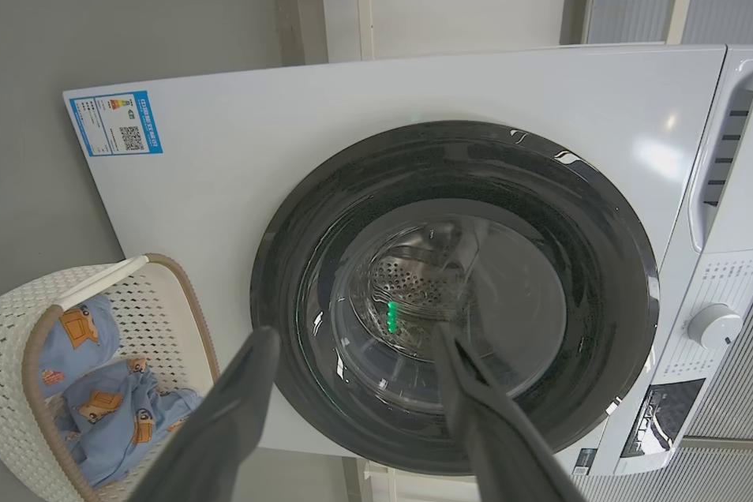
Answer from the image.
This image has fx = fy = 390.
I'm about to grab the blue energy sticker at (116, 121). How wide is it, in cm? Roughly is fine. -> Approximately 6 centimetres.
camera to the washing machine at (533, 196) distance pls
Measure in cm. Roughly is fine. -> Somewhere near 38 centimetres.
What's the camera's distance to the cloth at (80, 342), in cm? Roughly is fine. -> Estimated at 41 centimetres.
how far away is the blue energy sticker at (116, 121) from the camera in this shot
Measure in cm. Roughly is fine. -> It's about 42 centimetres away.
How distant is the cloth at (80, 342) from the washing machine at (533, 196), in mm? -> Just about 493 millimetres.
